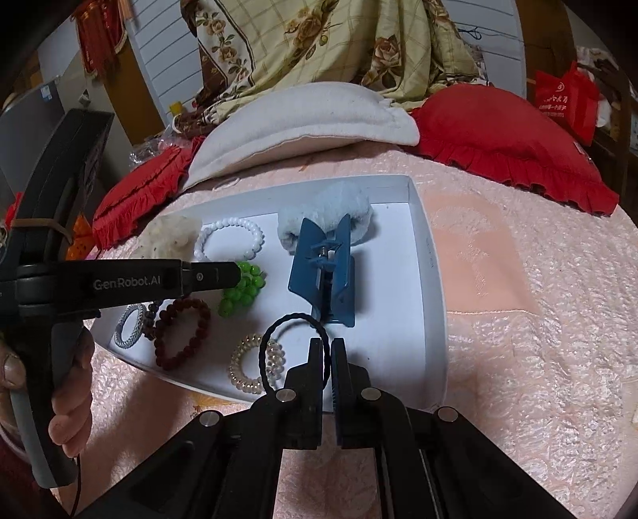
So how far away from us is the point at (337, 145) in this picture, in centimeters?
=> 32.0 cm
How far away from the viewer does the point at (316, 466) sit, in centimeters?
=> 10.9 cm
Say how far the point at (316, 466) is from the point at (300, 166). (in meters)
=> 0.369 m
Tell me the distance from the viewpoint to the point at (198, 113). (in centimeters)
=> 72.8 cm
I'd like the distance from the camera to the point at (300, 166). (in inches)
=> 13.6 in
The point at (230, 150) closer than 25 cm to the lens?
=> nope
